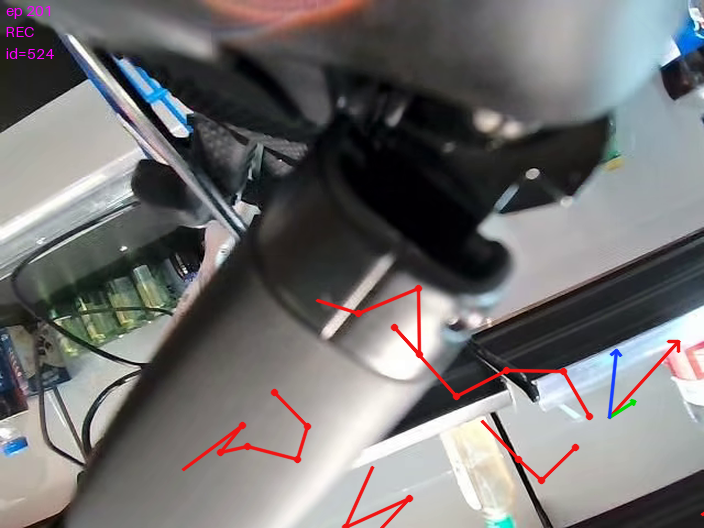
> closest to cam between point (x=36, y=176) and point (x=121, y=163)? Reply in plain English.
It looks like point (x=121, y=163) is nearer.
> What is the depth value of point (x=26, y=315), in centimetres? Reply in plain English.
I'd estimate 59.1 cm.
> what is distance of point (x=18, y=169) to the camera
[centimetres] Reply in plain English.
About 65.1 cm.
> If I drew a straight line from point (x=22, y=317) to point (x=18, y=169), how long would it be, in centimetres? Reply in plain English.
~30.3 cm
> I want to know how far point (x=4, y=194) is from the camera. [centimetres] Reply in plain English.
Close to 65.4 cm.
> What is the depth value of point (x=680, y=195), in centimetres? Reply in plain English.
Estimated at 56.7 cm.
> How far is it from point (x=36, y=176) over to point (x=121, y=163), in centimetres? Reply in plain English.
~45.2 cm
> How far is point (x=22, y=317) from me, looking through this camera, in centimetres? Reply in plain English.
Somewhere near 59.1 cm.
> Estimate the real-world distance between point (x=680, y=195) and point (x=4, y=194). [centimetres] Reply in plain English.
They're about 126.8 cm apart.
